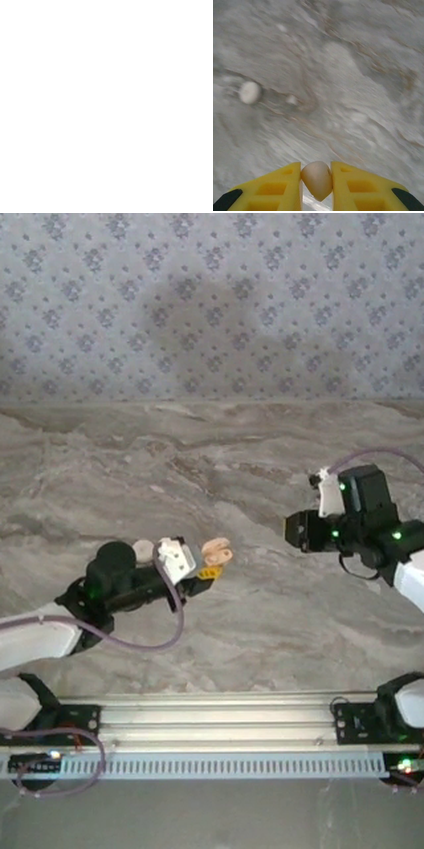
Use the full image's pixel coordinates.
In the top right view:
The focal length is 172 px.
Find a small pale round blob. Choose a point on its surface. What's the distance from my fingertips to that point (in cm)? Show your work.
Where the fingertips would meet: pixel (316, 170), depth ≈ 9.3 cm
Small pale round blob: pixel (249, 92), depth ≈ 36.3 cm
Forward = object depth - fingertip depth = 36.3 - 9.3 = 27.0 cm
Right of the fingertips ≈ -14.0 cm
Down from the fingertips ≈ -6.3 cm
Total distance = √(forward² + right² + down²) = √(27.0² + (-14.0)² + (-6.3)²) = 31.1 cm
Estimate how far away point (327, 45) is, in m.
0.317
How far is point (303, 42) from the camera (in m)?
0.348
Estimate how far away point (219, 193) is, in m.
0.370
